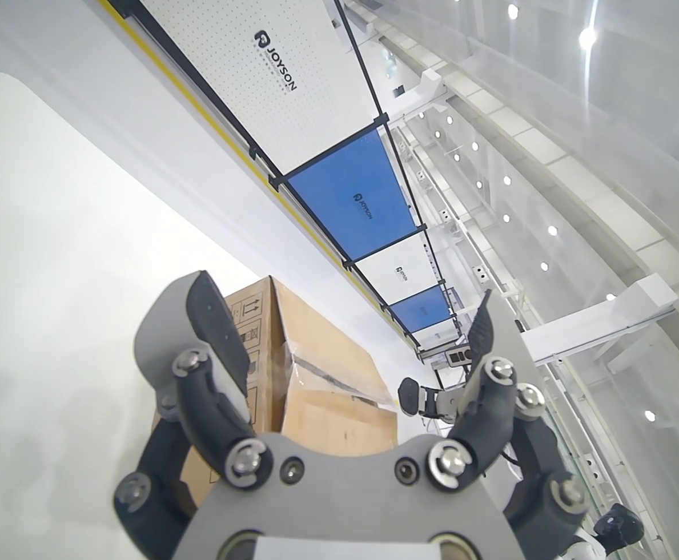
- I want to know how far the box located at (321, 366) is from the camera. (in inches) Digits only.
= 13.8
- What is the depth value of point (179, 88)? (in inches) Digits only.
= 69.4
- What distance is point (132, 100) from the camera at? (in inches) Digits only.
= 53.0
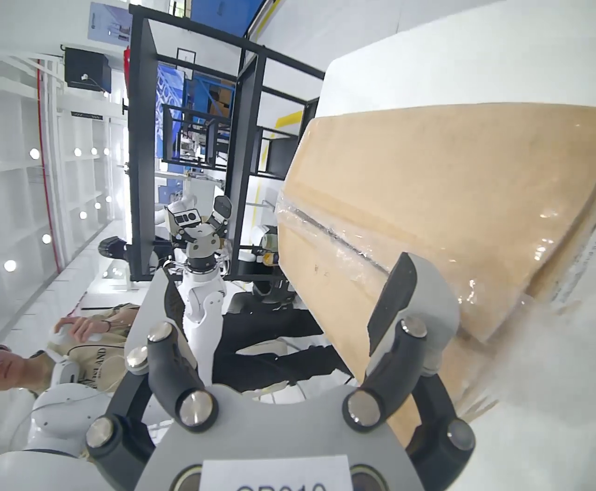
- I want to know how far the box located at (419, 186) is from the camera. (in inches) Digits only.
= 6.5
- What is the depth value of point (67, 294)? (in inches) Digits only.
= 151.5
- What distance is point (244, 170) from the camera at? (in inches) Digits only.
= 30.4
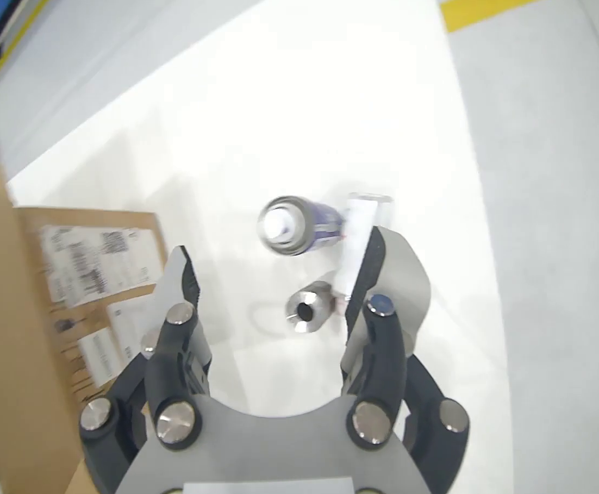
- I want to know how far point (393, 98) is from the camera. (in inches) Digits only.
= 9.1
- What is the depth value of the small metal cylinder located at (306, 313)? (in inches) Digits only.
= 9.6
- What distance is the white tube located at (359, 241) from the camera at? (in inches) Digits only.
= 8.7
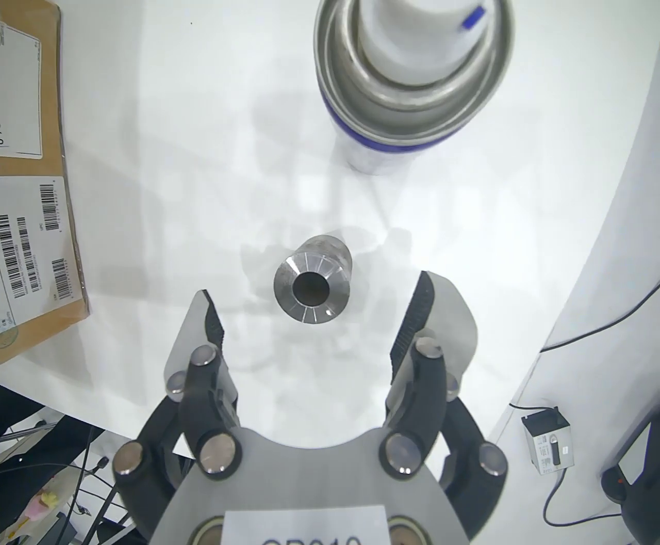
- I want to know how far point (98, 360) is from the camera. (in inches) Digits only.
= 9.0
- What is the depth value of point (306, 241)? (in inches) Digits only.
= 6.2
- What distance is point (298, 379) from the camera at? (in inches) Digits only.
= 8.0
